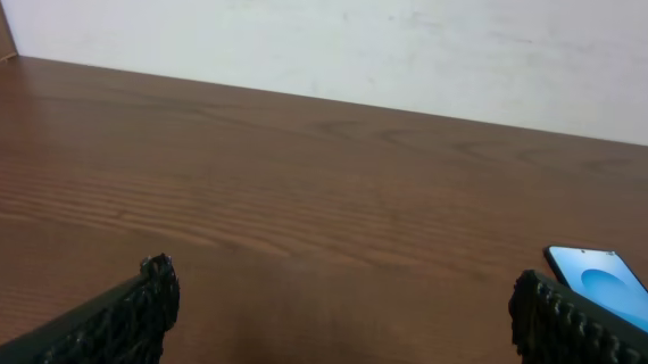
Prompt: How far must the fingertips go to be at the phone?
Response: 34.2 cm

